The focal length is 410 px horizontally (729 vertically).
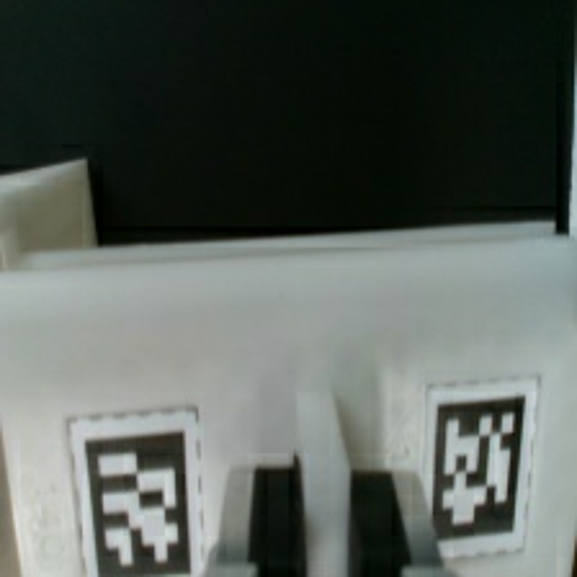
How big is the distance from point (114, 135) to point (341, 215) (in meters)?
0.076

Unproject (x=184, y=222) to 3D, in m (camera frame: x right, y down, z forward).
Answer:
(-0.037, -0.012, 0.137)

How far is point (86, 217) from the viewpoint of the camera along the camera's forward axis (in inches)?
5.04

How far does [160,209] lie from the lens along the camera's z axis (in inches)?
5.36

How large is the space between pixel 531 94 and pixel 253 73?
0.323 ft

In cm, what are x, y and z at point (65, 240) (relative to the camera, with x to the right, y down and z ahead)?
(-7.0, -0.7, 12.6)

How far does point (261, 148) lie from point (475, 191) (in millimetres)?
78

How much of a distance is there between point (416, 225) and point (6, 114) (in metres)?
0.136

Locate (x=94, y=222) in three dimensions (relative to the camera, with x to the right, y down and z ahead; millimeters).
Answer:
(-65, -11, 133)

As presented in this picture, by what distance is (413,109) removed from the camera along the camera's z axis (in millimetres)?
141

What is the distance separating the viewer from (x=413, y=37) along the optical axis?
138 mm

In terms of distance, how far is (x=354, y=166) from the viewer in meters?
0.142

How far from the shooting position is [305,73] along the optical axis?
0.444 ft

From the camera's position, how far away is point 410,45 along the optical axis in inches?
5.43

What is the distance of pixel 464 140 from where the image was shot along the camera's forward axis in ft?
0.475

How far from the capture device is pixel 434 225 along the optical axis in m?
0.148

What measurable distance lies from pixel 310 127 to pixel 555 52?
88 millimetres
